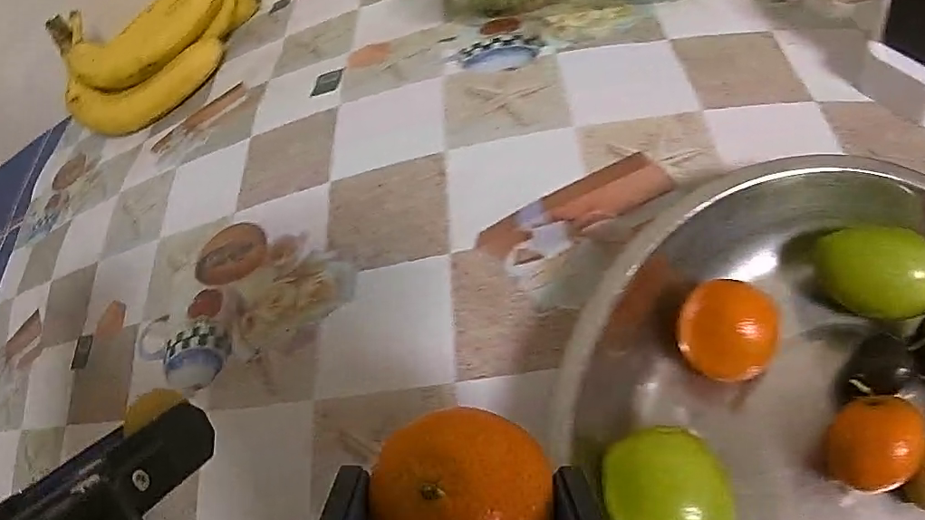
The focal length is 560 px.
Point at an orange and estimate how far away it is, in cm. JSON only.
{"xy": [459, 499], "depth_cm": 10.0}
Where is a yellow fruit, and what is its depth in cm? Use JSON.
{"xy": [128, 110], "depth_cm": 38.4}
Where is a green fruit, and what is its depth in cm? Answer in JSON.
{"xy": [872, 270], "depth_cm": 15.9}
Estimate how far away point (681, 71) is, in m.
0.25
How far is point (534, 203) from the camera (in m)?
0.25
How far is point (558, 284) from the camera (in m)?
0.23
